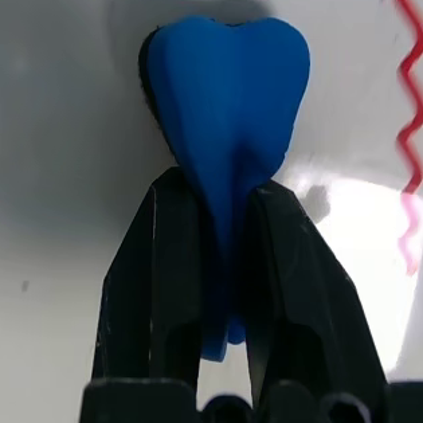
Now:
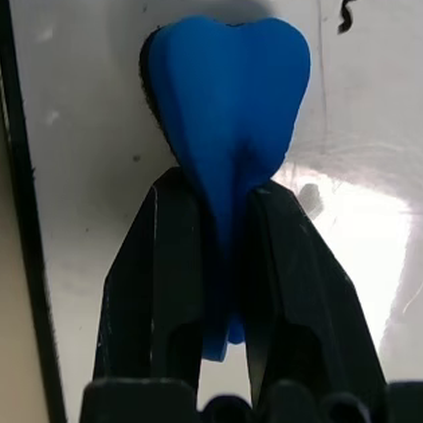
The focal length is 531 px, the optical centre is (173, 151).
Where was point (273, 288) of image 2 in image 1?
on the gripper
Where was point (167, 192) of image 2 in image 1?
on the gripper
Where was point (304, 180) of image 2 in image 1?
hidden
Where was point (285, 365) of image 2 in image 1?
on the gripper
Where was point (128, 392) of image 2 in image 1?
on the gripper
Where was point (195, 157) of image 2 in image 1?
on the gripper
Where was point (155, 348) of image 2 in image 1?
on the gripper
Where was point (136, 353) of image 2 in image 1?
on the gripper
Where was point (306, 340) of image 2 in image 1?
on the gripper
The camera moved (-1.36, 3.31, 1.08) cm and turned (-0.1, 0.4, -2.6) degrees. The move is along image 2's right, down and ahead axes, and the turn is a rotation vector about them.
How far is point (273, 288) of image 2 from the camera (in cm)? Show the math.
In image 1: it moves with the camera, so can't triangulate
Depth by eye ≈ 8.6 cm
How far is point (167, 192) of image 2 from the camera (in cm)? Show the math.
In image 1: it moves with the camera, so can't triangulate
Depth by eye ≈ 10.6 cm
